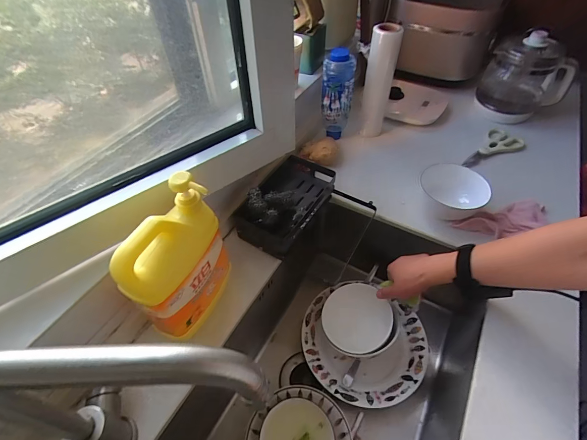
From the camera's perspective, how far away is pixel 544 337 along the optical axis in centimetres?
46.7

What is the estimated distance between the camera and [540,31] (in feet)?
2.44

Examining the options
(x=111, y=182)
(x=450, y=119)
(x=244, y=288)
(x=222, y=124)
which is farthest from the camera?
(x=450, y=119)

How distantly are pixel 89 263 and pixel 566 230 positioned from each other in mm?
598

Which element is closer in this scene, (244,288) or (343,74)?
(244,288)

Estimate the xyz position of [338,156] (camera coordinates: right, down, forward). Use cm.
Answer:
(10.4, -14.8, 74.2)

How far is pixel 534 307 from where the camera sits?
48.1cm

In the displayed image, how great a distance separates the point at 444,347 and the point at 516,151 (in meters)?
0.50

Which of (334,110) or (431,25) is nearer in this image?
(334,110)

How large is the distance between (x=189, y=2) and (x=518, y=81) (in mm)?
810

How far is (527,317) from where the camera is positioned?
0.48 meters

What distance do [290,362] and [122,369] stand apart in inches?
22.17

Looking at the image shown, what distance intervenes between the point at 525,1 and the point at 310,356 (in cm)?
102.7

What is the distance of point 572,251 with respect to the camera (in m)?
0.38

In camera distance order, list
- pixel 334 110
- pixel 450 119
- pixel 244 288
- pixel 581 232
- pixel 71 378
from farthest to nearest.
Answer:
pixel 450 119 → pixel 334 110 → pixel 244 288 → pixel 581 232 → pixel 71 378

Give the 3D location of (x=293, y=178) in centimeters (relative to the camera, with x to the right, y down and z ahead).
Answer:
(-0.1, -9.0, 68.2)

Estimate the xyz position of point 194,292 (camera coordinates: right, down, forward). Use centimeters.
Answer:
(-13.7, 9.9, 44.1)

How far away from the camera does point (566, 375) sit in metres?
0.44

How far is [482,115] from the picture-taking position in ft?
2.83

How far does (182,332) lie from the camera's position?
0.47 metres

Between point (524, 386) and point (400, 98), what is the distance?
0.72m

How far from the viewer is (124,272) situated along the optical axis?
36.1 centimetres

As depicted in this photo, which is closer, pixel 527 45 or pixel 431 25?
pixel 527 45
